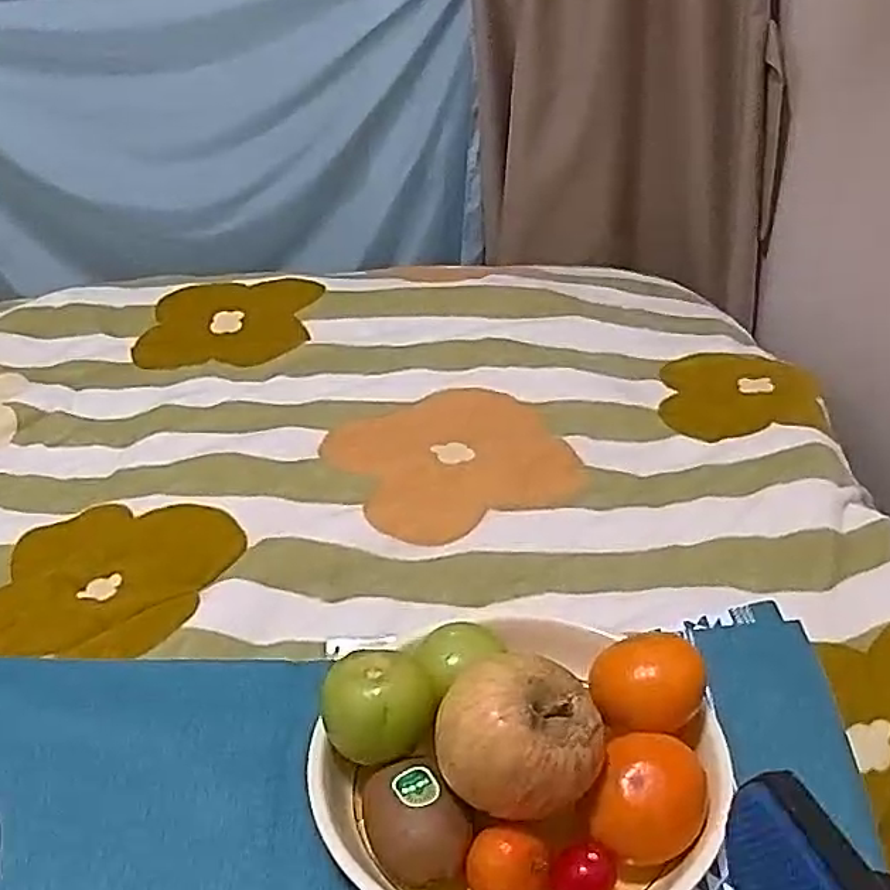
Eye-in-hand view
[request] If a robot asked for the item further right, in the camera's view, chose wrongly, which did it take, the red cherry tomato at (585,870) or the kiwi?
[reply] the kiwi
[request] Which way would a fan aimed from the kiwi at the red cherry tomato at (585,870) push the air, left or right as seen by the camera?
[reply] right
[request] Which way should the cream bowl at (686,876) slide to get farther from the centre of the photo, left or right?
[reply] right
